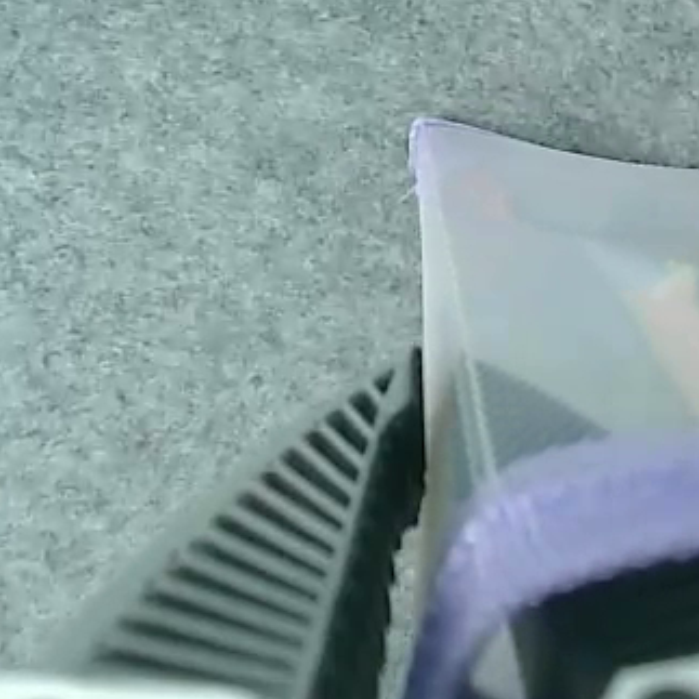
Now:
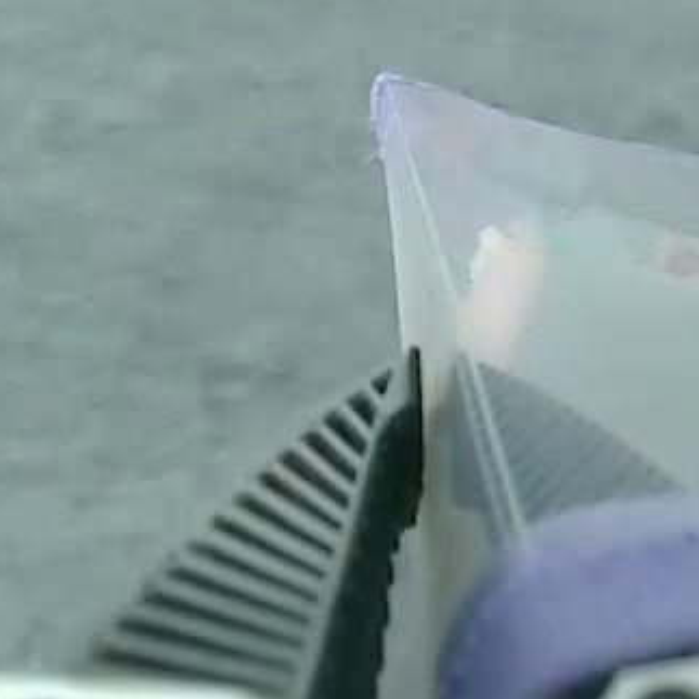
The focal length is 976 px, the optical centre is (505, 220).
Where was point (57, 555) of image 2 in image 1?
[379, 360]
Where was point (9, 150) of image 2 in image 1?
out of view
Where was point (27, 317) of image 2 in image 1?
[404, 108]
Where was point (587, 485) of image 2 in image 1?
moved
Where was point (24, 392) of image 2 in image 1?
[385, 186]
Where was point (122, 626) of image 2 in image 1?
on the gripper
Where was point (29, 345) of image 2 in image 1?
[400, 138]
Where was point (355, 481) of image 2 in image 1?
on the gripper
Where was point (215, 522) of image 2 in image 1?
on the gripper
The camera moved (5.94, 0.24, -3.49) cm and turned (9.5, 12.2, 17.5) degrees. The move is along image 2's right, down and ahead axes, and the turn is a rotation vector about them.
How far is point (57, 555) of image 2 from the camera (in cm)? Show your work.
In image 1: (379, 360)
Lens distortion: small
Without the rotation = (379, 360) rotated by (-9.5, -12.2, -17.5) degrees = (231, 608)
Shift in x = 231 − 57 = 174 px
Pixels from centre = 231 − 505 = -274 px
Depth = (focal length × move right − pixels from centre × move ahead) ÷ shift = (976 × 5.94 − (-274) × (-3.49)) ÷ 174 = (5797.44 − 956.26) ÷ 174 = 4841.18 ÷ 174 = 27.8 cm
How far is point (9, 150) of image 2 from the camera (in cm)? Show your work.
In image 1: out of view, so can't triangulate
Estimated depth ≈ 32.2 cm
